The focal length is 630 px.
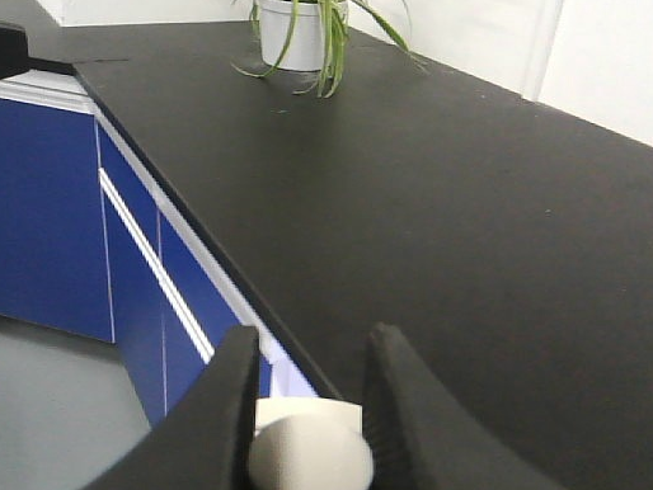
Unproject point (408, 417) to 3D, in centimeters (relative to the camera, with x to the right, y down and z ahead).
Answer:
(1.1, 2.3, 8.7)

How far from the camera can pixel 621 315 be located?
0.592 metres

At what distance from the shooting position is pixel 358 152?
88.1 centimetres

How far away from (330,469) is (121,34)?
1.431 meters

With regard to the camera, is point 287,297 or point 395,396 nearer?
point 395,396

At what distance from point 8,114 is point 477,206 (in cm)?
95.8

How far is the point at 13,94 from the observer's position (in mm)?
1199

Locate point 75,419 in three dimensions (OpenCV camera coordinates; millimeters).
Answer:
(-559, 389, 1403)

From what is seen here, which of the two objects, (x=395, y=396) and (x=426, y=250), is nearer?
(x=395, y=396)

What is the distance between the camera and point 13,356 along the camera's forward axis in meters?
1.558

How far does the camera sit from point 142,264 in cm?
106.2

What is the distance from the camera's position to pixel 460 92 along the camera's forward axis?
1.184 meters

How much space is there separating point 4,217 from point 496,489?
1.489 metres

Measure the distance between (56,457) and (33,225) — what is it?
49.5cm

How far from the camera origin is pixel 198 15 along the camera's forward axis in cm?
151.6

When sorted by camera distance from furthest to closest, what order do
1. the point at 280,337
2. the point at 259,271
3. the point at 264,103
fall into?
the point at 264,103 → the point at 259,271 → the point at 280,337

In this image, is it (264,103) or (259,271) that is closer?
(259,271)

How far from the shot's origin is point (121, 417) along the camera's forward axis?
1.429 meters

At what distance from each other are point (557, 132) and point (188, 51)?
74.6 centimetres

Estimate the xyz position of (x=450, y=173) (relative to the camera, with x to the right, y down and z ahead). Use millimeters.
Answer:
(167, -98, 847)

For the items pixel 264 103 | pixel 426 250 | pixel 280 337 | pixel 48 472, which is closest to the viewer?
pixel 280 337

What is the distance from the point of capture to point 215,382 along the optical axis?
0.318 feet

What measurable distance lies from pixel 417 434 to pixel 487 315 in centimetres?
51.1
